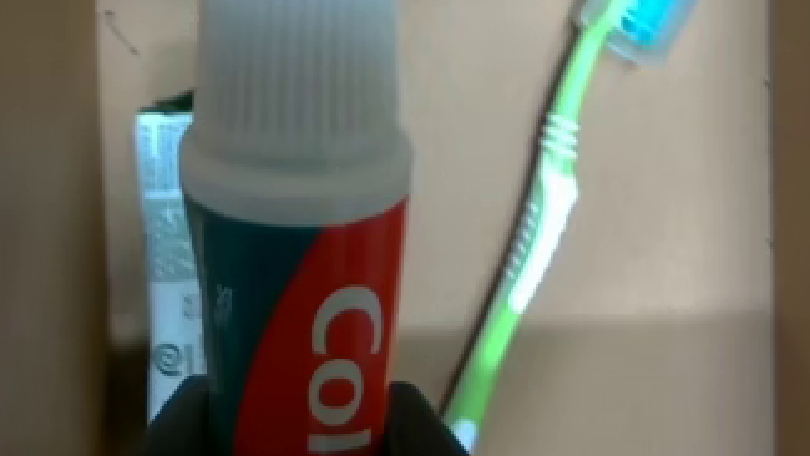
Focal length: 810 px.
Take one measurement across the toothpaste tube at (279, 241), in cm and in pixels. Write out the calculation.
Actual size ≈ 1.9 cm
Edge pixels: (193, 241), (402, 241)
Size in pixels = 402 - 193 = 209 px
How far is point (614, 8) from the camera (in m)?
0.212
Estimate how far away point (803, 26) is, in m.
0.206
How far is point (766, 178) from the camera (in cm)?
22.1
